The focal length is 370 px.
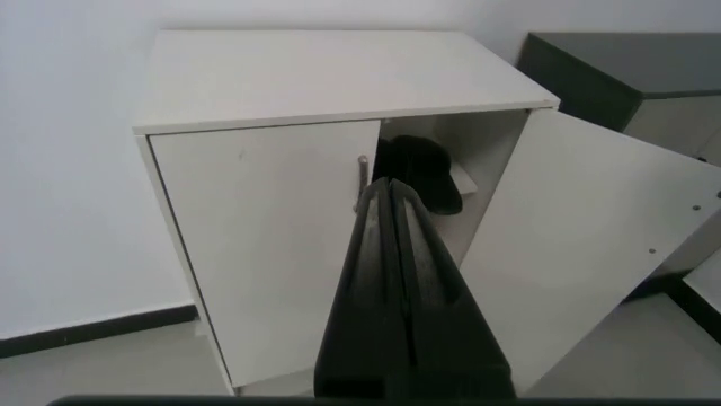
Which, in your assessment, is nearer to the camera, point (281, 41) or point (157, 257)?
point (281, 41)

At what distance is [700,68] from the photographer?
46.8 cm

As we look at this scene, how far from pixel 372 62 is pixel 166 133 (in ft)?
0.68

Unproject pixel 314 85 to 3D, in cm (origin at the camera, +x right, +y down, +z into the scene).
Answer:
(-3.9, -10.7, 33.1)

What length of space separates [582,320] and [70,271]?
33.05 inches

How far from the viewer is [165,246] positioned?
25.74 inches

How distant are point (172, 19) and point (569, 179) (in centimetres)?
48.5

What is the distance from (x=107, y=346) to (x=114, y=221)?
0.26m

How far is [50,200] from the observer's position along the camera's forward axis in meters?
0.56

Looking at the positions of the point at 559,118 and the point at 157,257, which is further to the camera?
the point at 157,257

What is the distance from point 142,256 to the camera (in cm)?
66.4

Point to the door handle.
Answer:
(363, 181)

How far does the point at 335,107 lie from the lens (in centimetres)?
30.3

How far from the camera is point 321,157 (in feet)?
1.06

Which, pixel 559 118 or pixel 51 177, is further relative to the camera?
pixel 51 177

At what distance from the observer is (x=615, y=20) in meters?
0.50

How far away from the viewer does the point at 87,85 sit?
457 mm

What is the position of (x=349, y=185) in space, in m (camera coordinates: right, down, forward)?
(-0.009, -0.019, 0.355)
